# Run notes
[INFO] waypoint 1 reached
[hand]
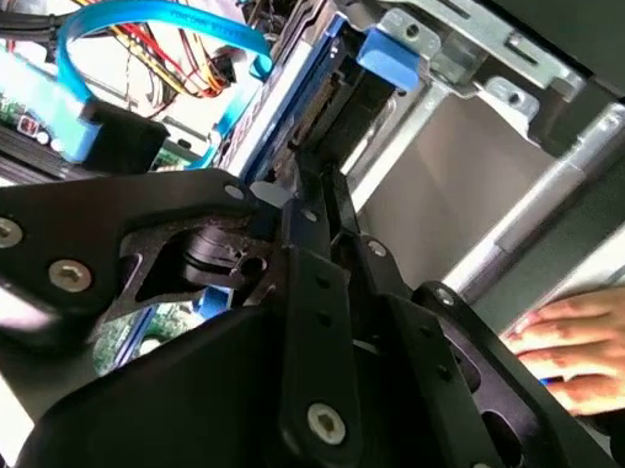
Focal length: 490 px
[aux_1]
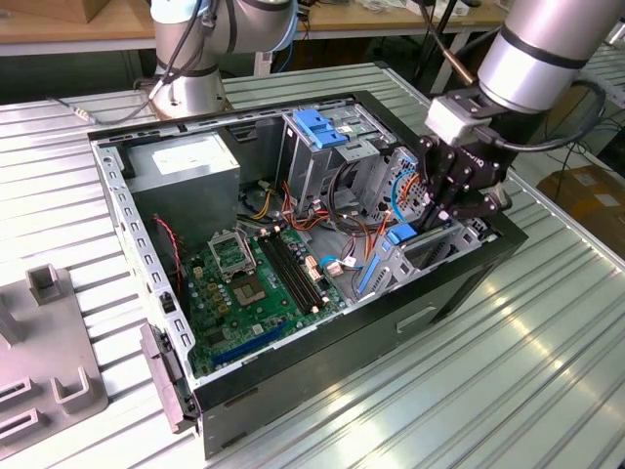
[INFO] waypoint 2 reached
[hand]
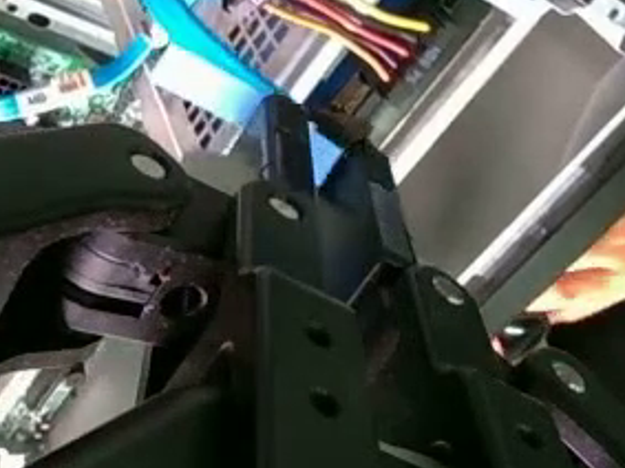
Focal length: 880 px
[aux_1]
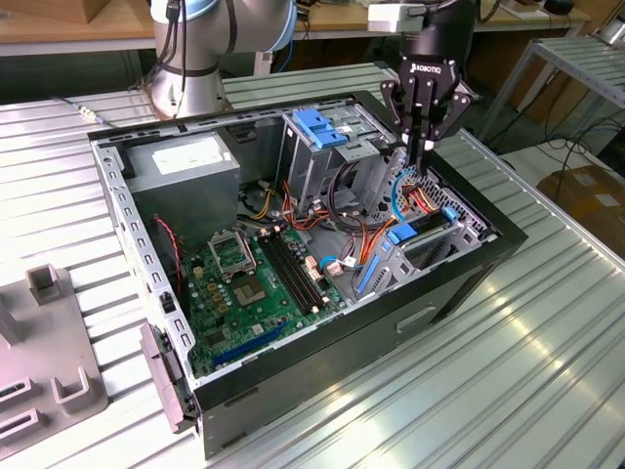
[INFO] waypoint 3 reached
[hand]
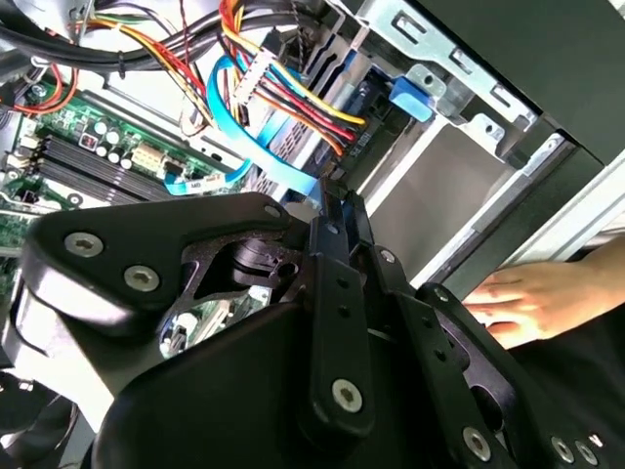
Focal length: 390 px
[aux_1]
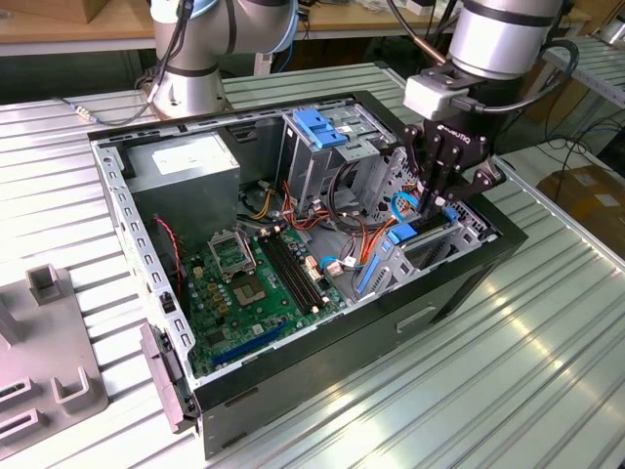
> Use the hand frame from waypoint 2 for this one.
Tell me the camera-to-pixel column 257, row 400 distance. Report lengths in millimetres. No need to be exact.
Measured from the camera, pixel column 257, row 400 is 81 mm away.
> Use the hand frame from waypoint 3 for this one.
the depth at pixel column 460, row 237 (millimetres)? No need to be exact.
The distance between the lens and pixel column 460, row 237 is 179 mm.
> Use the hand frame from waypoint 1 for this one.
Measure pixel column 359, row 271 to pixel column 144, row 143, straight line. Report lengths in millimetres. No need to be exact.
The distance separating pixel column 359, row 271 and pixel column 144, row 143 is roughly 59 mm.
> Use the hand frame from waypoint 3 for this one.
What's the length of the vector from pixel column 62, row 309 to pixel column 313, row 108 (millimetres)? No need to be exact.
A string stretched from pixel column 62, row 309 to pixel column 313, row 108 would measure 111 mm.
